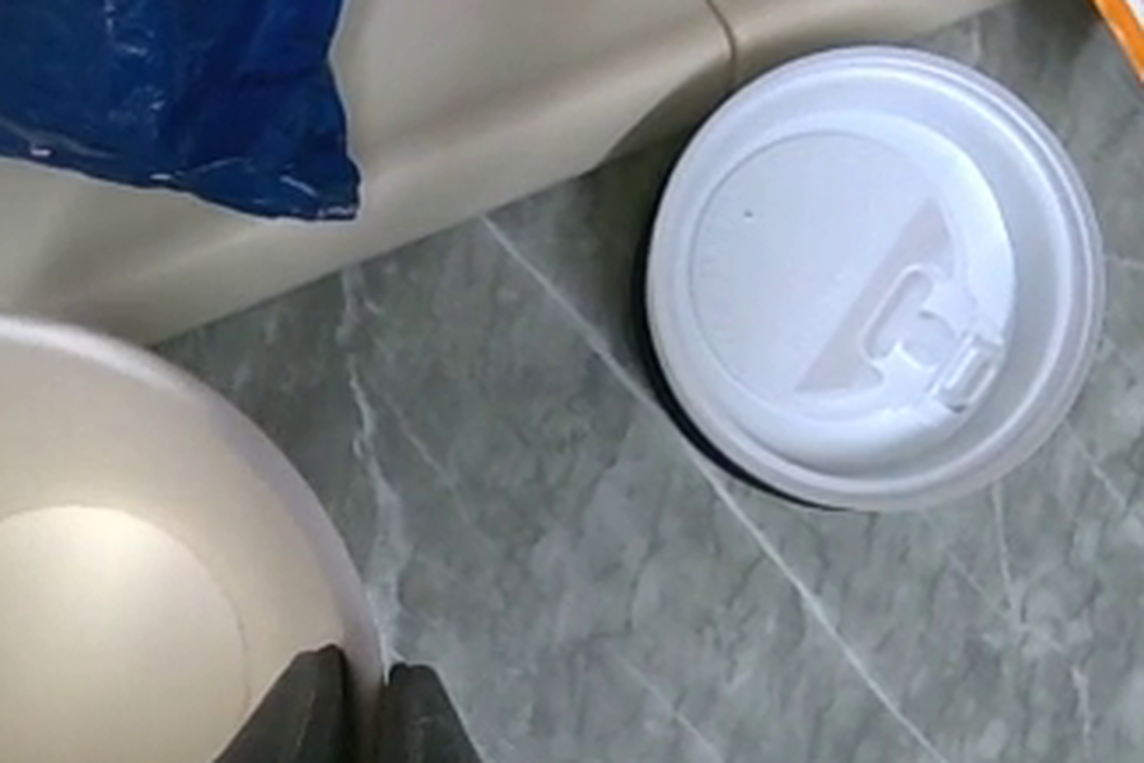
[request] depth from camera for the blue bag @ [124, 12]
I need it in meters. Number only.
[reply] 0.225
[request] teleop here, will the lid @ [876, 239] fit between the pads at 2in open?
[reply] Nope.
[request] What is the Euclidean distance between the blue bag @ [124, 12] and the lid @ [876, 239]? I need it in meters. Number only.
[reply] 0.157
